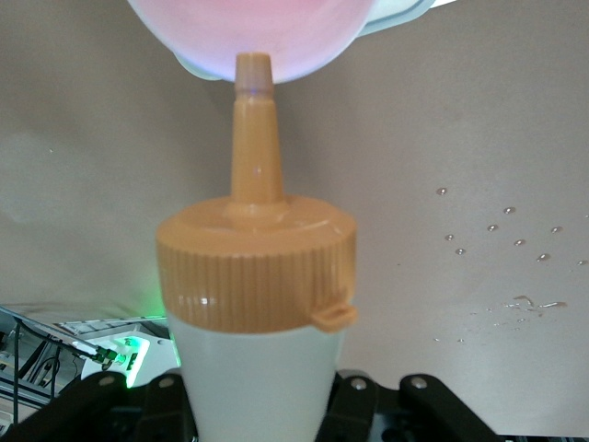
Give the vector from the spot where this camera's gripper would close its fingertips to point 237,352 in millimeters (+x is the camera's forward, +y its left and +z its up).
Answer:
(-94, 1, 34)

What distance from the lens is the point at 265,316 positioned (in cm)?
6.7

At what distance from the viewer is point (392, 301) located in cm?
46.1

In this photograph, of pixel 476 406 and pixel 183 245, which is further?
pixel 476 406

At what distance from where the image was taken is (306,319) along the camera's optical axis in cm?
7.1

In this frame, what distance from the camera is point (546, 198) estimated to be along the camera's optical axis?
311mm

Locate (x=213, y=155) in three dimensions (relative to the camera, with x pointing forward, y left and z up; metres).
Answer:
(0.300, 0.071, 0.057)

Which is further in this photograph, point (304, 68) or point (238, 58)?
point (304, 68)

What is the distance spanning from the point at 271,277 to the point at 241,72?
10.0 cm

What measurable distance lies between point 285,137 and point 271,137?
0.299 feet

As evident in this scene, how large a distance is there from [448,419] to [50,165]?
361 mm

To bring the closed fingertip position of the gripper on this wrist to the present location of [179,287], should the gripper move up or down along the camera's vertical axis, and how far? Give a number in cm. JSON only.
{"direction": "up", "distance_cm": 4.7}

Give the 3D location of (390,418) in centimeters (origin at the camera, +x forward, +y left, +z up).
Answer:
(10.4, -2.8, -5.8)

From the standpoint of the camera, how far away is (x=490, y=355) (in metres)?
0.570

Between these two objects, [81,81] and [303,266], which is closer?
[303,266]

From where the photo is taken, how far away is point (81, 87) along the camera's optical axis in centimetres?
25.9

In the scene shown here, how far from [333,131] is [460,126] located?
0.309 feet

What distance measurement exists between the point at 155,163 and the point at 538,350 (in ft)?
1.970

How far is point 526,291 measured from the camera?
0.422 metres

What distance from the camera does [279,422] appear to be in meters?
0.078

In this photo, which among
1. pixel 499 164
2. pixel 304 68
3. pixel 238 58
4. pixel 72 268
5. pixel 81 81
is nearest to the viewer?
pixel 238 58

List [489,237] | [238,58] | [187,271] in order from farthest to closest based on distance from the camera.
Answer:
[489,237] > [238,58] > [187,271]

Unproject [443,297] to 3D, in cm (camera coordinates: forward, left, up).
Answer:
(44.7, -18.4, -9.5)

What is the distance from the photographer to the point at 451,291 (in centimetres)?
43.4

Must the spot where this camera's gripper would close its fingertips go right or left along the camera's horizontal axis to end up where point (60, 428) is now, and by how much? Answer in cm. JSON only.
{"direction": "left", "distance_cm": 5.2}

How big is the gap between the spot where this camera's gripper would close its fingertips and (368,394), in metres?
0.064

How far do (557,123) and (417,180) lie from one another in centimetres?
10.5
